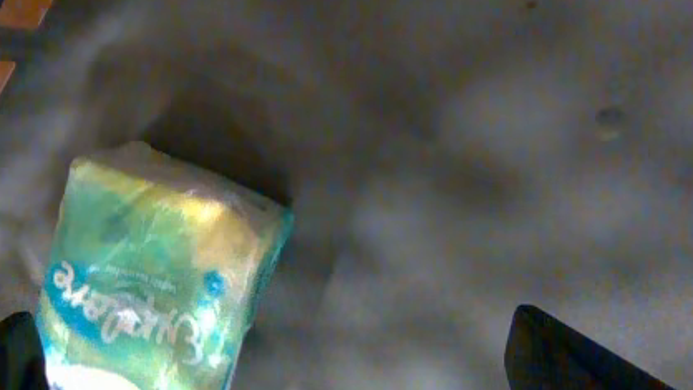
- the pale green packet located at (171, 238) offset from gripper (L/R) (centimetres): left by 2.4
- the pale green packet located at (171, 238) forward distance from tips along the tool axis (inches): 1.4
